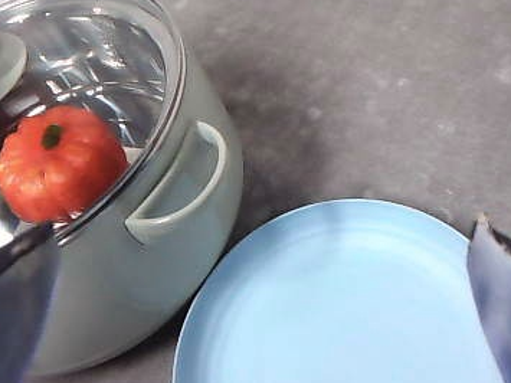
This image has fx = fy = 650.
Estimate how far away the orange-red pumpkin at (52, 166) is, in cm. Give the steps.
Physical size: about 7.9 cm
Opposite edges: (8, 206), (104, 121)
Apparent size = sqrt((104 - 8)^2 + (206 - 121)^2) = 128 px
Depth = focal length * physical size / apparent size = 650 * 7.9 / 128 = 40.1 cm
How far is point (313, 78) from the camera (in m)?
0.534
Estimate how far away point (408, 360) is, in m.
0.372
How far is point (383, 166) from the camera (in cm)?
46.3
